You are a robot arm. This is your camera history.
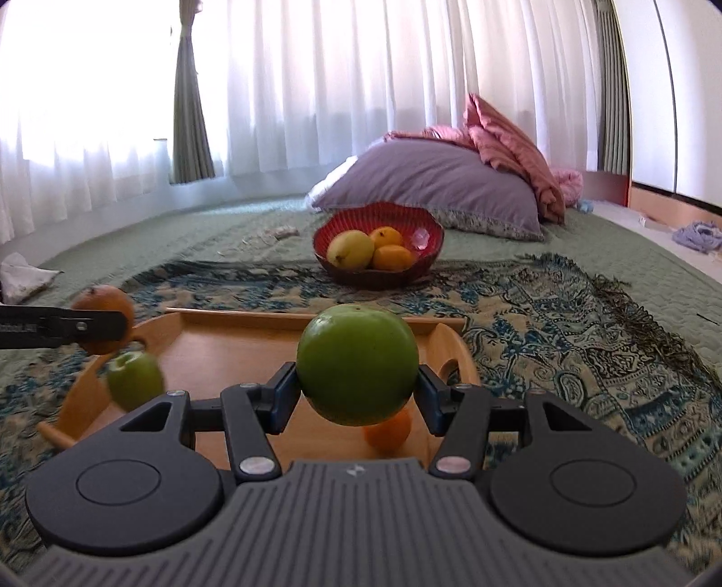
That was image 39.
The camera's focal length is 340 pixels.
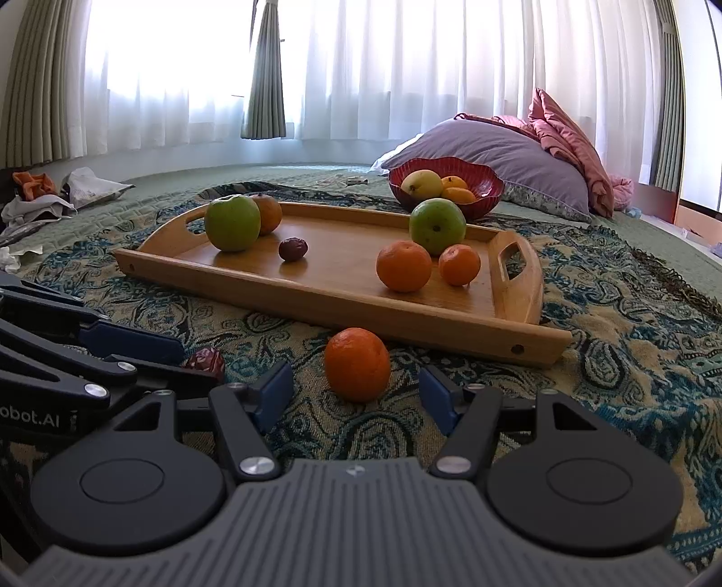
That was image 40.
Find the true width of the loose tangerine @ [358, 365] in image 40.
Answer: approx. 1.2 inches
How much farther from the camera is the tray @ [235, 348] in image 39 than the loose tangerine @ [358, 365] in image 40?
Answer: 8.0 inches
